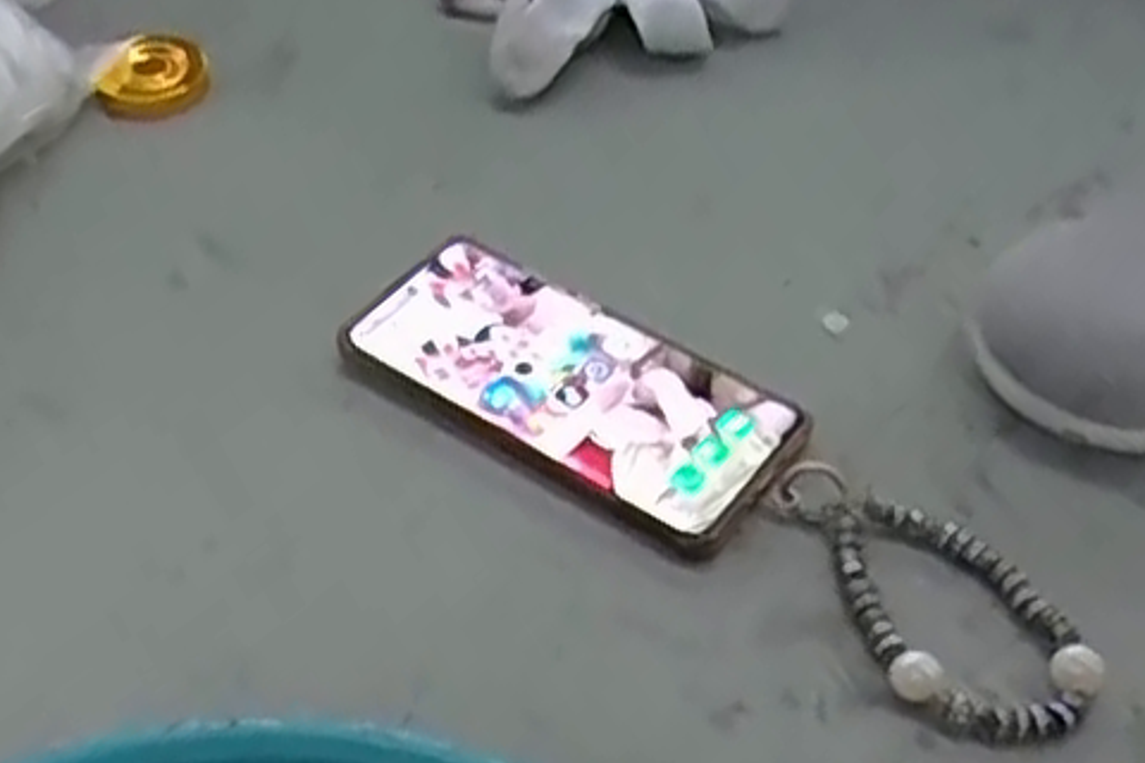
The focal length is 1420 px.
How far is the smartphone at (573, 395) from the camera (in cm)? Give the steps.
Opposite edges: (375, 296), (760, 497)
Real size across the line of sight ≈ 16.3 cm
Size in pixels = √((760 − 375)² + (497 − 296)²) = 434 px
Depth = focal length × real size ÷ size in pixels = 1420 × 16.3 ÷ 434 = 53.3 cm
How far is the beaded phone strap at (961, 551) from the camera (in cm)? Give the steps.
Opposite edges: (793, 464), (1065, 736)
Real size across the line of sight ≈ 12.7 cm
Size in pixels = √((1065 − 793)² + (736 − 464)²) = 385 px
Depth = focal length × real size ÷ size in pixels = 1420 × 12.7 ÷ 385 = 46.8 cm
